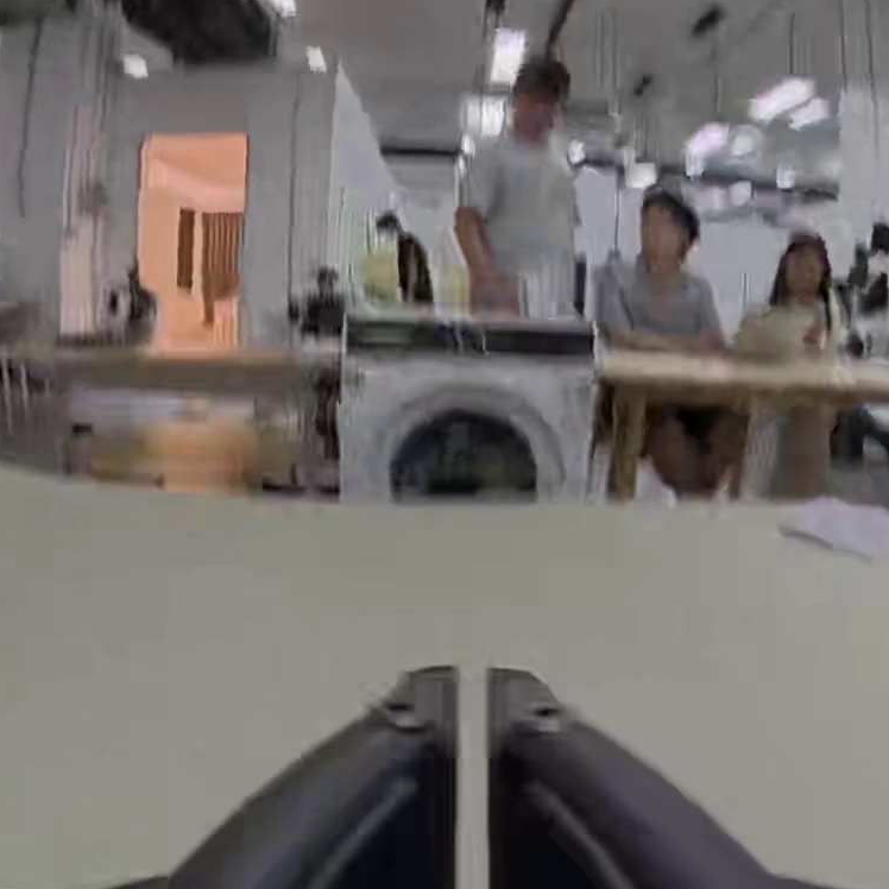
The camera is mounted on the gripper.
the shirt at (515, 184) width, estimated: 1.1 feet
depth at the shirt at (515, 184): 6.8 feet
